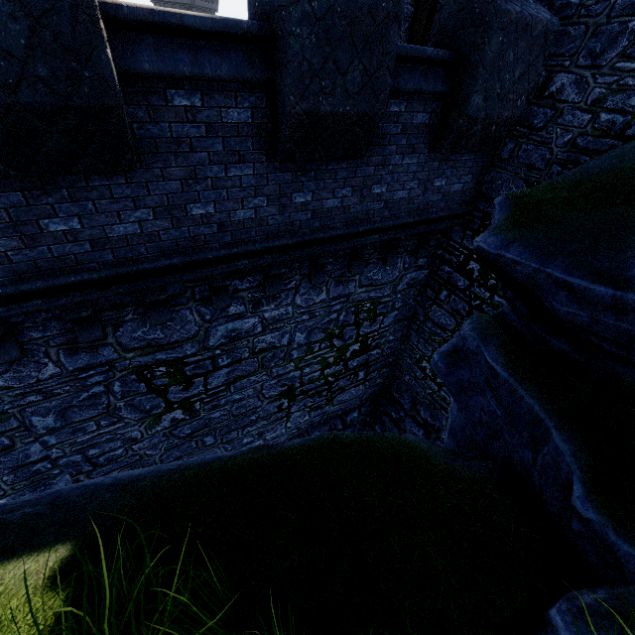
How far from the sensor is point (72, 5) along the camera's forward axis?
2311 mm

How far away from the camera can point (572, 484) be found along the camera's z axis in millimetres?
2270

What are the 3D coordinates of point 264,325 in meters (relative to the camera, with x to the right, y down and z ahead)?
(-1.14, 0.18, 6.81)

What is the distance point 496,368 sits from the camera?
3314mm

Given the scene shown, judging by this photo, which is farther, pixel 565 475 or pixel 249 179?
pixel 249 179

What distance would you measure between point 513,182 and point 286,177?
15.6 feet

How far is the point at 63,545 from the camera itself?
2223 millimetres

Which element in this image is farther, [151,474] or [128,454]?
[128,454]

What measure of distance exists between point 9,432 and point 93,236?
4.10 m

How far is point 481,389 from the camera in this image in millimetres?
3451

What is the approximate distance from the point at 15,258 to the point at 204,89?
2.77m

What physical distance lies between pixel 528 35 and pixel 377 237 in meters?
3.50

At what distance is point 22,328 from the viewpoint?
442cm

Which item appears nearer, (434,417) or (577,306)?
(577,306)

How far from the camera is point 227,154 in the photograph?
3.92 m

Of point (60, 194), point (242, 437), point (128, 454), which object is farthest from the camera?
point (242, 437)

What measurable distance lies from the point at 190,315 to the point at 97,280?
1767 millimetres

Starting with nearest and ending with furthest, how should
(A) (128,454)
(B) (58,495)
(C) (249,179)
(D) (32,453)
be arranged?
(B) (58,495) → (C) (249,179) → (D) (32,453) → (A) (128,454)

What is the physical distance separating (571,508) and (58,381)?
6.70 meters

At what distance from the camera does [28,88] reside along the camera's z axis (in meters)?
2.44

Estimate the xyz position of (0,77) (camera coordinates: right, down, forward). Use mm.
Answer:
(-2340, -1769, 2344)

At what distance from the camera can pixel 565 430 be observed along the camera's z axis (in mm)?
2596

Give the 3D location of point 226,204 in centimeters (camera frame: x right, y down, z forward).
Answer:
(-123, -153, 430)
